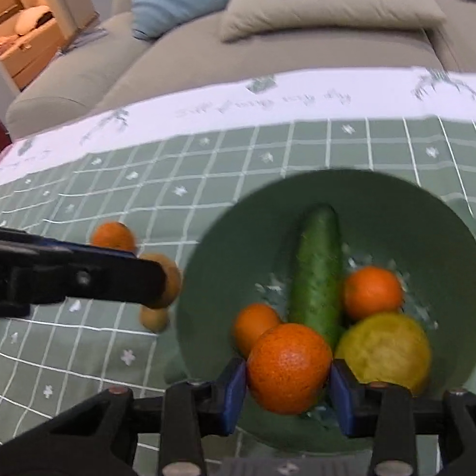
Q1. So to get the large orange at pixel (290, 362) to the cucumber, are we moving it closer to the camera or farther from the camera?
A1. farther

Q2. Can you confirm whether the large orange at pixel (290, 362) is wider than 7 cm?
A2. no

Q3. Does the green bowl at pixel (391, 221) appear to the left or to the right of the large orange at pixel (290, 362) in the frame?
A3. right

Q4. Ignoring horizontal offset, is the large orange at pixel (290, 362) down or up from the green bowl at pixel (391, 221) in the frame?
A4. down

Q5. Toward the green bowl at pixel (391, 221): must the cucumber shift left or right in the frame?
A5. right

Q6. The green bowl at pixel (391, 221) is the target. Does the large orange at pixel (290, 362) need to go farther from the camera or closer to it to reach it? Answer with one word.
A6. farther

